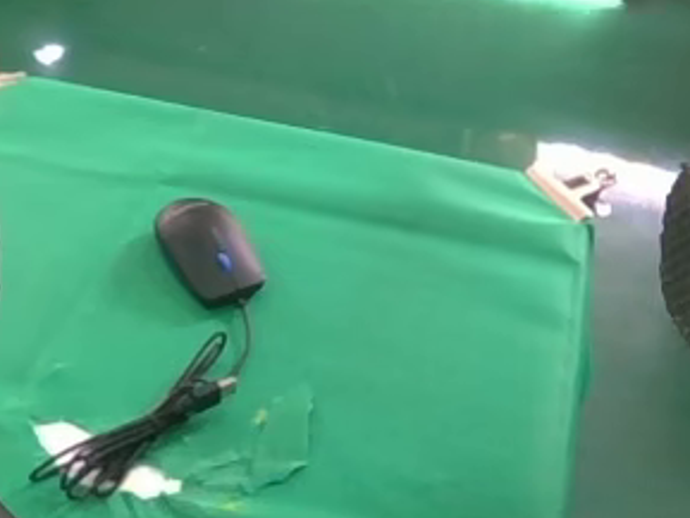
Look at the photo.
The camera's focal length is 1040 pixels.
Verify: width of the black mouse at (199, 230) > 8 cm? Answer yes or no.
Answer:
No.
